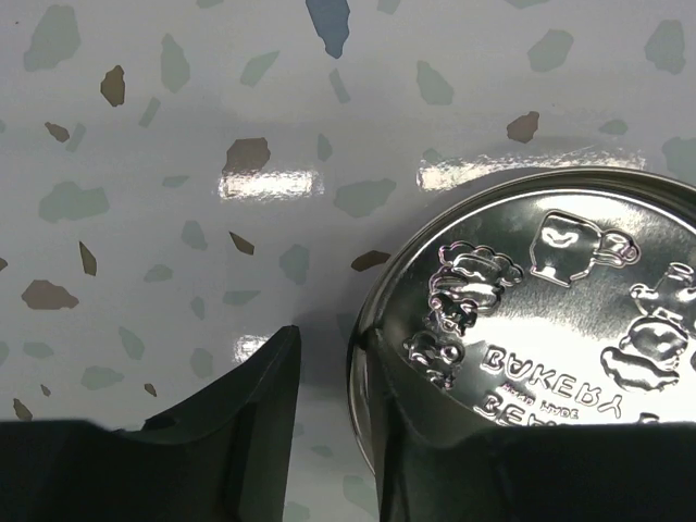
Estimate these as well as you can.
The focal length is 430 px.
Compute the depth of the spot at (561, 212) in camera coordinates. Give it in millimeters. Looks like 134 mm.
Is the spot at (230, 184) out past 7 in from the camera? no
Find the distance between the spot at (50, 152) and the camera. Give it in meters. Looks like 0.143 m.
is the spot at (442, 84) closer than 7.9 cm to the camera no
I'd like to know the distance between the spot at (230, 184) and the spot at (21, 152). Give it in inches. Roughly 2.9 in in a straight line.
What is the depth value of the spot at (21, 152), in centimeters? 14.3 cm or so.
